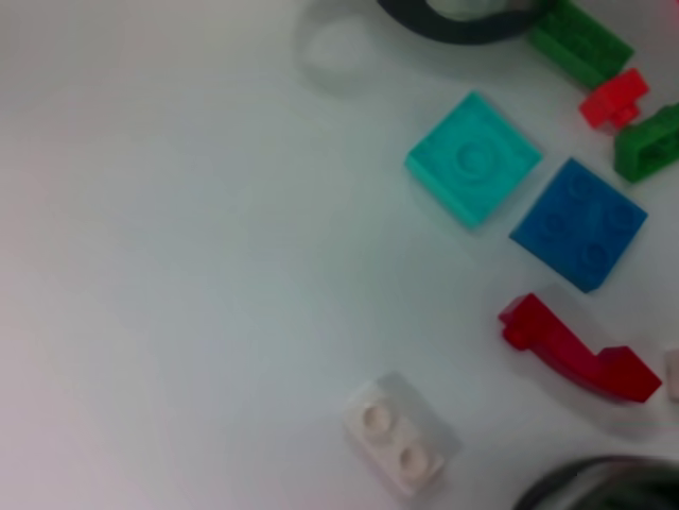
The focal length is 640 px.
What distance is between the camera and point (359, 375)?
200mm

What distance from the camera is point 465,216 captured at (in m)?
0.206

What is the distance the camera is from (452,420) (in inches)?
7.87

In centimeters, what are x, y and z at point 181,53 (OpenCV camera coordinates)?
(-5.5, -6.9, 21.9)

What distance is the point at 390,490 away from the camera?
19.4 centimetres

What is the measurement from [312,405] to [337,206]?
0.210 feet

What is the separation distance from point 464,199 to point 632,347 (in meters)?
0.073

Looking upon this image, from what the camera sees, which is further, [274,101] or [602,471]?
[274,101]

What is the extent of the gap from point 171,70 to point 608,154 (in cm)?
15.1

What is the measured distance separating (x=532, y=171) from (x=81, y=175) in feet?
0.486

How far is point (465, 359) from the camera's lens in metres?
0.204

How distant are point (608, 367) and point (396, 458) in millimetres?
70

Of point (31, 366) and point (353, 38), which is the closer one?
point (31, 366)

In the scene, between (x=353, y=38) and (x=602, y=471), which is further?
(x=353, y=38)

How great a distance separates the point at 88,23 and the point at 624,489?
0.727 ft

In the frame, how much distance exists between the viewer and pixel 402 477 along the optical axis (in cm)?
18.7

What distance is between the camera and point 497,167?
20.8cm

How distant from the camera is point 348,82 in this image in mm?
222

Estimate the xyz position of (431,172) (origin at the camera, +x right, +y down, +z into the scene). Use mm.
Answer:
(27, -28, 205)

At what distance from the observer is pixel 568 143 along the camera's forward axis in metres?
0.223

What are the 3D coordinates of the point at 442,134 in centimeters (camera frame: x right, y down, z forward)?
(3.1, -4.0, 20.8)
